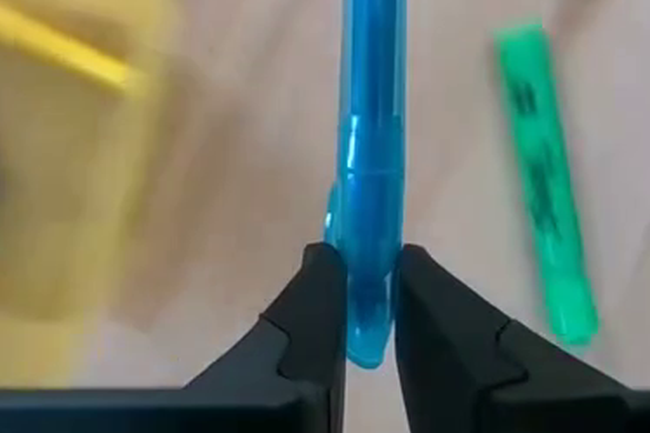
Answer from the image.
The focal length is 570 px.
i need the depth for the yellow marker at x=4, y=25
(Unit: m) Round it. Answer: Estimated at 0.19 meters.
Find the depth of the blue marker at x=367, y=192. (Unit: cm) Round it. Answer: 10 centimeters.
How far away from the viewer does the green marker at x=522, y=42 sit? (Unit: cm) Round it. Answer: That's 21 centimeters.
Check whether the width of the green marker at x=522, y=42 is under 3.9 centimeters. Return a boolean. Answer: true
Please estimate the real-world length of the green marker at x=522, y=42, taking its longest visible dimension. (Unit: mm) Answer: It measures roughly 123 millimeters.
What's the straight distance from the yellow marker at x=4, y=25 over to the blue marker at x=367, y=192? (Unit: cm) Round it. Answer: About 16 centimeters apart.
